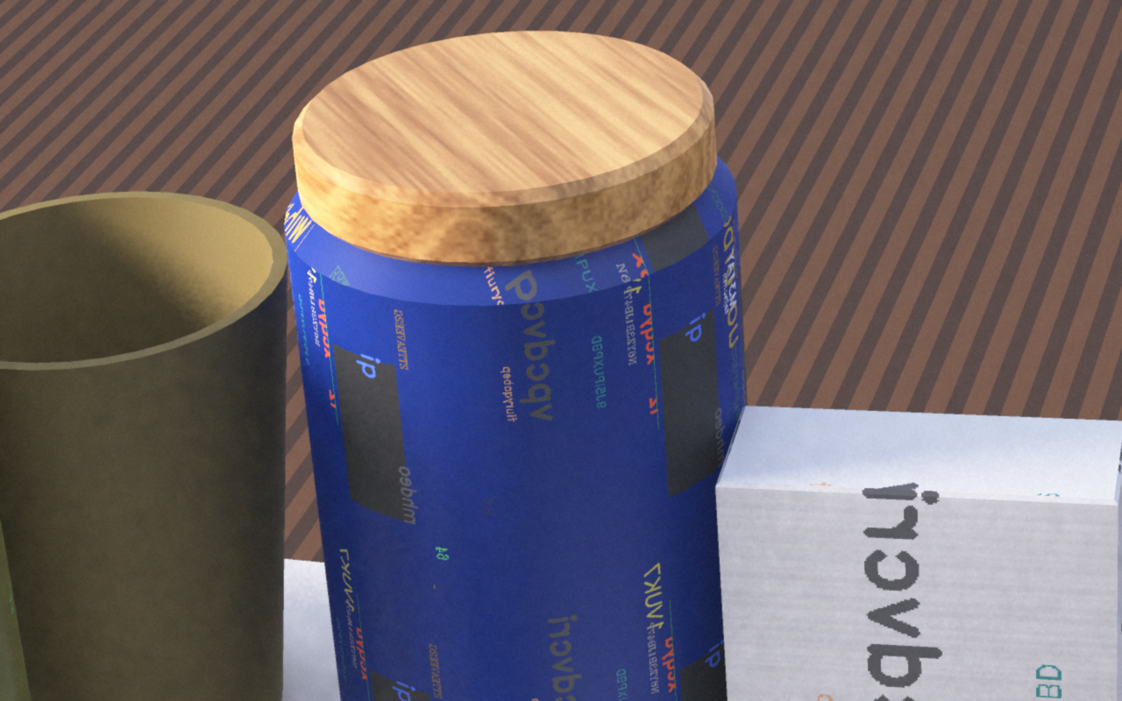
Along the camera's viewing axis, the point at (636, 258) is 0.6 metres out.
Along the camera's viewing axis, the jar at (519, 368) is 0.6 metres out.
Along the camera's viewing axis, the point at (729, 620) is 0.6 metres out.
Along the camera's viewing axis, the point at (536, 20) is 2.8 metres out.
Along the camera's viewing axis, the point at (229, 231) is 0.7 metres out.
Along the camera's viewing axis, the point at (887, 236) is 2.4 metres out.
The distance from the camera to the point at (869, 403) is 2.2 metres.
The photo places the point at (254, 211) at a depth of 2.5 metres.
